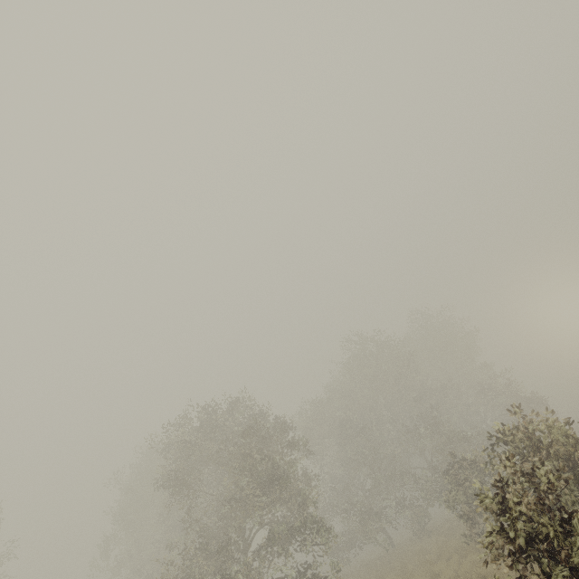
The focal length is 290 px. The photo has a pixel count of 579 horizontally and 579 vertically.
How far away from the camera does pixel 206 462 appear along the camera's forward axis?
1678cm

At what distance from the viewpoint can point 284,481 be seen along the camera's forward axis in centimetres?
1370

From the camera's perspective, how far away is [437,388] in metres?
28.5

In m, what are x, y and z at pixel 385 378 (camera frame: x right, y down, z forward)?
(10.14, 9.37, 30.45)

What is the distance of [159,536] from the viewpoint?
29.9 meters

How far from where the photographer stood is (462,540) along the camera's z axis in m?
13.8

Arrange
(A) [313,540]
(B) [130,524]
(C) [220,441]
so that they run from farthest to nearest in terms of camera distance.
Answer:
(B) [130,524]
(C) [220,441]
(A) [313,540]

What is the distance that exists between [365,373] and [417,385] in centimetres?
715

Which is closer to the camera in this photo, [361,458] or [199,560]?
[199,560]

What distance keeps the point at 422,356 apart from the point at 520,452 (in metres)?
26.0

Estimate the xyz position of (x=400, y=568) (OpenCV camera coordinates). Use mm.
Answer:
(6621, 16675, 17297)

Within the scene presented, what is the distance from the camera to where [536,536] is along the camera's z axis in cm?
476

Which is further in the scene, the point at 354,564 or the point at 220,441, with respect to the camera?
the point at 354,564

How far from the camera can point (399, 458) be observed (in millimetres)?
25500

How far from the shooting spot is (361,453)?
81.0 ft

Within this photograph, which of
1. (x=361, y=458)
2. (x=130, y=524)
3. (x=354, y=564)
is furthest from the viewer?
(x=354, y=564)

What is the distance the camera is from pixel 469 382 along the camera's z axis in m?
33.9

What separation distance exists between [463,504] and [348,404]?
48.0ft

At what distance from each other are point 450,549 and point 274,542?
363 inches

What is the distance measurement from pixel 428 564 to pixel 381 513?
39.6 ft

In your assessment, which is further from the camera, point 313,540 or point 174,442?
point 174,442

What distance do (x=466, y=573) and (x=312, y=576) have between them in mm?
6580
